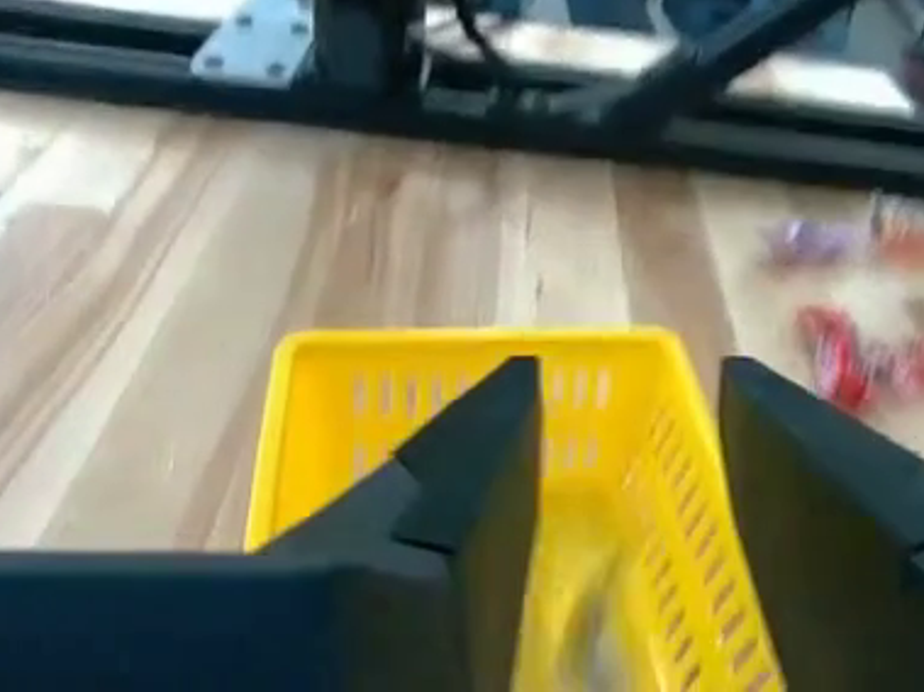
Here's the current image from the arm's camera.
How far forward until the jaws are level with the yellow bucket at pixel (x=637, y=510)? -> The yellow bucket: 9.5 centimeters.
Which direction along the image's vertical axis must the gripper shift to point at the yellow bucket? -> Down, in the camera frame.
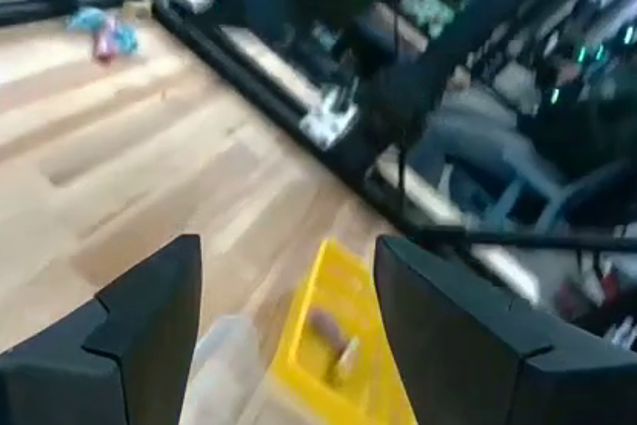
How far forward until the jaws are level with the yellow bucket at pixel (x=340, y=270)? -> The yellow bucket: 30.7 centimeters.
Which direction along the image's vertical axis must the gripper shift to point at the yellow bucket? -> Down, in the camera frame.
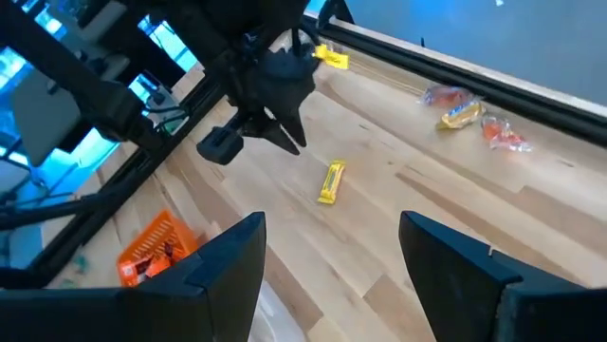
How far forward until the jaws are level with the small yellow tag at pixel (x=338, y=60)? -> The small yellow tag at pixel (x=338, y=60): 29.5 centimeters.
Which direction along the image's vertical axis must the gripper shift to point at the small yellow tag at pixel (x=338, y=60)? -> Up, in the camera frame.
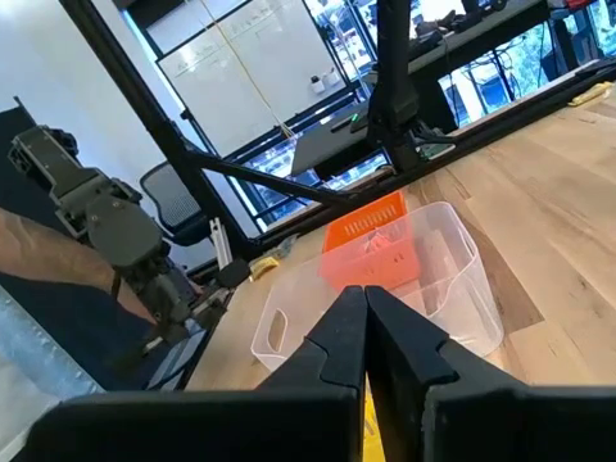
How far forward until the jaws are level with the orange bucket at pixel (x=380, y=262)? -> The orange bucket: 30.7 centimeters.
